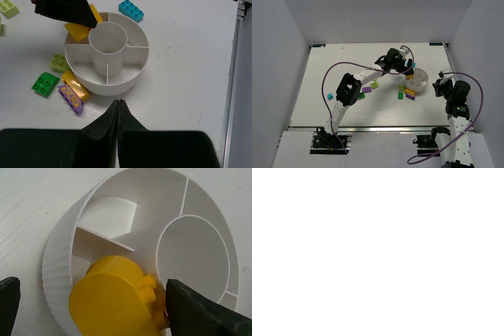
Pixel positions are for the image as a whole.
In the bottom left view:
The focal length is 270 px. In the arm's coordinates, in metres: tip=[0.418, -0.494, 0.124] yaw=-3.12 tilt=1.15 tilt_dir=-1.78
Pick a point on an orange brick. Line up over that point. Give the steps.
Orange brick: at (116, 319)
Spot straight below the gripper: (91, 283)
Error right in the image ≈ 0.005 m
Error up in the image ≈ -0.019 m
Image right, in the arm's axes = (cos(yaw), sin(yaw)) = (cos(-3.12), sin(-3.12)) = (-1.000, -0.022)
Image up, in the arm's axes = (-sin(yaw), cos(yaw)) = (0.022, -1.000)
Move = error right · image right + error up · image up = 0.005 · (-1.000, -0.022) + (-0.019) · (0.022, -1.000) = (-0.005, 0.019) m
Goal = tip + move = (0.418, -0.494) + (-0.005, 0.019) = (0.413, -0.475) m
Length of the move = √((-0.005)² + 0.019²) = 0.01965 m
Lined up before the move (within 0.02 m)? 0.01965 < 0.02, so yes
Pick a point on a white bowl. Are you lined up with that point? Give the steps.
White bowl: at (61, 258)
Spot straight below the gripper: (91, 283)
Error right in the image ≈ -0.013 m
Error up in the image ≈ 0.016 m
Image right, in the arm's axes = (cos(yaw), sin(yaw)) = (cos(-3.12), sin(-3.12)) = (-1.000, -0.022)
Image up, in the arm's axes = (-sin(yaw), cos(yaw)) = (0.022, -1.000)
Move = error right · image right + error up · image up = -0.013 · (-1.000, -0.022) + 0.016 · (0.022, -1.000) = (0.013, -0.016) m
Goal = tip + move = (0.418, -0.494) + (0.013, -0.016) = (0.431, -0.510) m
Length of the move = √(0.013² + (-0.016)²) = 0.021 m
Lined up (within 0.02 m)? 0.021 ≥ 0.02, so no
